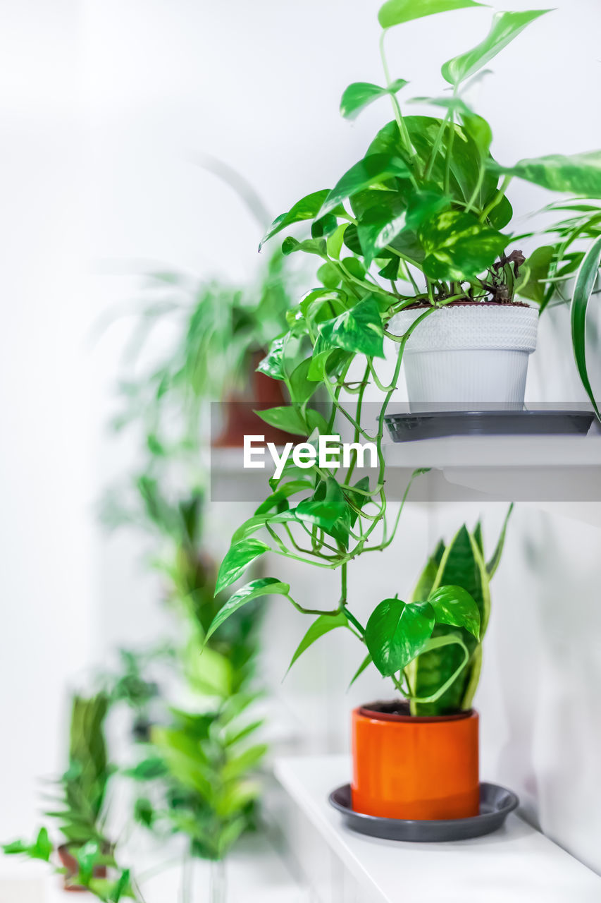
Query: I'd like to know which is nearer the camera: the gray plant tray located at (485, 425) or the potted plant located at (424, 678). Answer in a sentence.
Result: In the comparison between the gray plant tray located at (485, 425) and the potted plant located at (424, 678), the closer to the camera is the gray plant tray.
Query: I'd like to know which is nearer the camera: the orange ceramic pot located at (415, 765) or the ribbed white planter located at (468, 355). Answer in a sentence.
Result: In the comparison between the orange ceramic pot located at (415, 765) and the ribbed white planter located at (468, 355), the closer to the camera is the ribbed white planter.
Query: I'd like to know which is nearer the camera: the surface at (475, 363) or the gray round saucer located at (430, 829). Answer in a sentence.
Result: In the comparison between the surface at (475, 363) and the gray round saucer located at (430, 829), the closer to the camera is the surface at (475, 363).
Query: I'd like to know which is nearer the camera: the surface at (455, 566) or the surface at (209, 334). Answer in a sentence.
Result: In the comparison between the surface at (455, 566) and the surface at (209, 334), the closer to the camera is the surface at (455, 566).
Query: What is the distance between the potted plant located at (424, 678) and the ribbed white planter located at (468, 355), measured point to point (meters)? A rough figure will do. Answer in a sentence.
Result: The real-world distance between the potted plant located at (424, 678) and the ribbed white planter located at (468, 355) is approximately 0.4 m.
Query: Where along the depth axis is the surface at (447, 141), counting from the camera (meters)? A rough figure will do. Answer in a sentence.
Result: The distance from the camera to the surface at (447, 141) is 1.1 m.
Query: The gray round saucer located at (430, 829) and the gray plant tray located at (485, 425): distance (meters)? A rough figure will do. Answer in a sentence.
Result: The segment joining the gray round saucer located at (430, 829) and the gray plant tray located at (485, 425) has a length of 0.4 m.
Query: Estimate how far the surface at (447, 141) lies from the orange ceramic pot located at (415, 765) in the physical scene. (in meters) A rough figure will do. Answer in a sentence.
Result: The orange ceramic pot located at (415, 765) and the surface at (447, 141) are 0.6 m apart.
